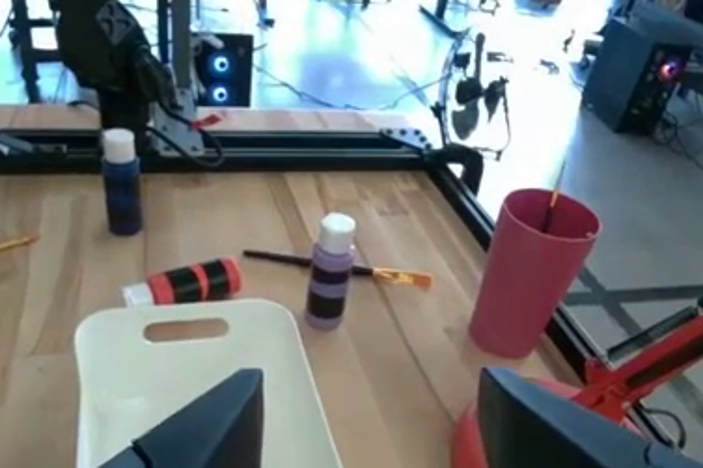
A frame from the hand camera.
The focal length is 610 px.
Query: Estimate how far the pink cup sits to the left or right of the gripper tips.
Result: Right 14.6 cm
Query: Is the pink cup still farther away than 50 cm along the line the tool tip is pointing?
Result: No
